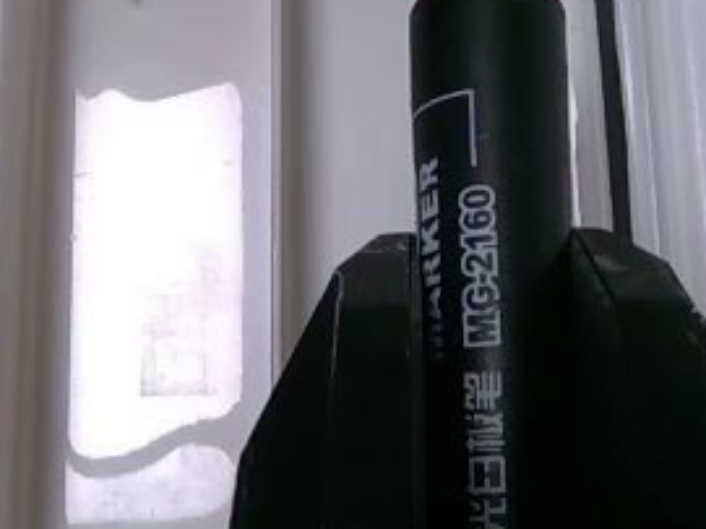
the marker seen at (x=478, y=214) observed depth:
10 centimetres
distance between the marker seen at (x=478, y=214) and the point at (x=337, y=486):
3 centimetres
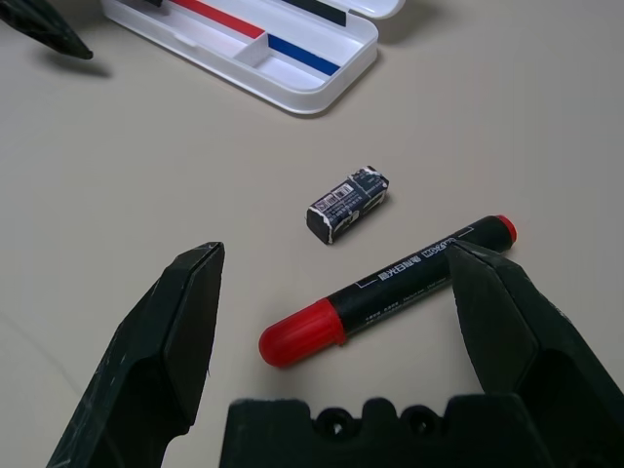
the marker seen at (x=389, y=290) observed depth:
15 centimetres
distance between the point at (x=43, y=46) and the point at (x=219, y=414):
27 centimetres
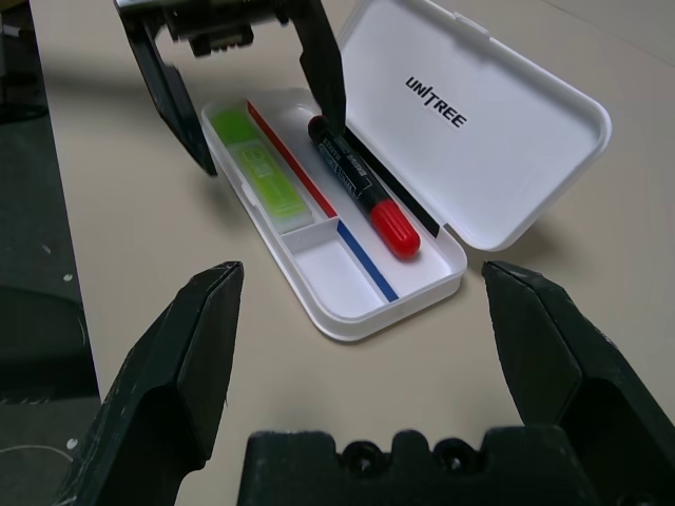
the pencil case seen at (x=464, y=267) observed depth:
21 centimetres
distance between the pencil case seen at (x=464, y=267) and the point at (x=148, y=298):
15 centimetres
